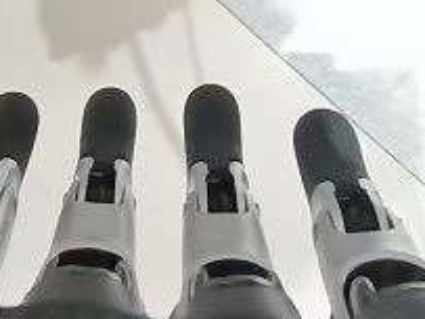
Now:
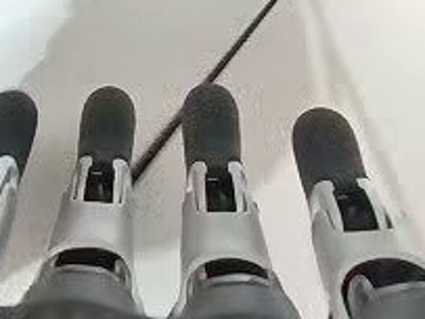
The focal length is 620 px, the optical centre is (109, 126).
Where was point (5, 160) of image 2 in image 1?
on the gripper
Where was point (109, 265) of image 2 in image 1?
on the gripper
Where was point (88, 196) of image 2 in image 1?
on the gripper
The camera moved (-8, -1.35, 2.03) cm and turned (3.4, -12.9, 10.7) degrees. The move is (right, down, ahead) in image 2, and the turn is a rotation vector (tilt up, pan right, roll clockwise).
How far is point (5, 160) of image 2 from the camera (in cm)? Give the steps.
Match in image 1: it moves with the camera, so can't triangulate
Depth by eye ≈ 11.8 cm
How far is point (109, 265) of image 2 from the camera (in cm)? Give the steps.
Match in image 1: it moves with the camera, so can't triangulate
Depth by eye ≈ 9.7 cm
